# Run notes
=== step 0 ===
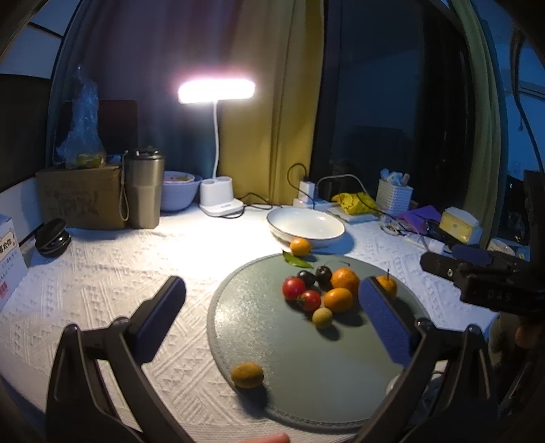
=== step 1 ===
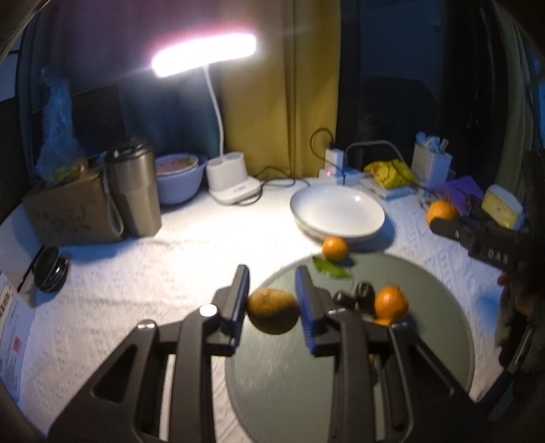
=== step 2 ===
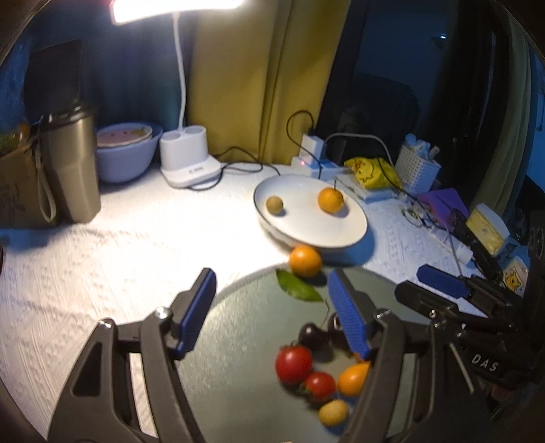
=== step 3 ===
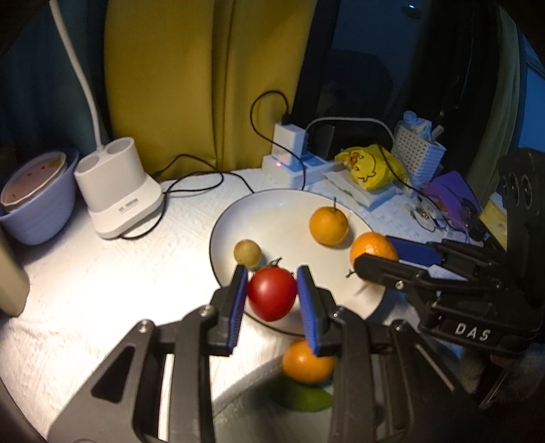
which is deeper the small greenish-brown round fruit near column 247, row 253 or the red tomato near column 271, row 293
the small greenish-brown round fruit
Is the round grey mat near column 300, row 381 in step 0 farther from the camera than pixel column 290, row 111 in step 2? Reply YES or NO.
NO
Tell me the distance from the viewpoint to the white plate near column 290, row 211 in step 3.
9.8 inches
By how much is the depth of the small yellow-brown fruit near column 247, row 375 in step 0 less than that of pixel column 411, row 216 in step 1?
9.6 inches
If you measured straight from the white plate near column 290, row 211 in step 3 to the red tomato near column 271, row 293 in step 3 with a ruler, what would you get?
6.0 inches
